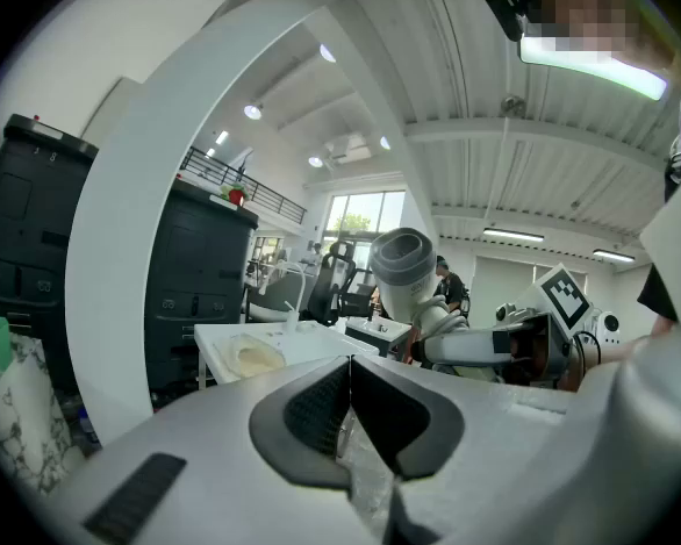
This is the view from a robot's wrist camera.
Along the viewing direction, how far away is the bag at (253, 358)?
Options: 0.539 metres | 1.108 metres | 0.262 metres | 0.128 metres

0.539 metres

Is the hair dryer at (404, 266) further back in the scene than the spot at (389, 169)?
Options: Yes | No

No

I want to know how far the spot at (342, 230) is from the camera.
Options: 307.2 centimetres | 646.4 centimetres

646.4 centimetres

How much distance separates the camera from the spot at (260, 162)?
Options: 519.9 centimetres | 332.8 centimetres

519.9 centimetres

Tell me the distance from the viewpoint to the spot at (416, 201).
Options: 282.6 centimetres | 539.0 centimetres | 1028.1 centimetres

282.6 centimetres

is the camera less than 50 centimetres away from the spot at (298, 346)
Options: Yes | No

No

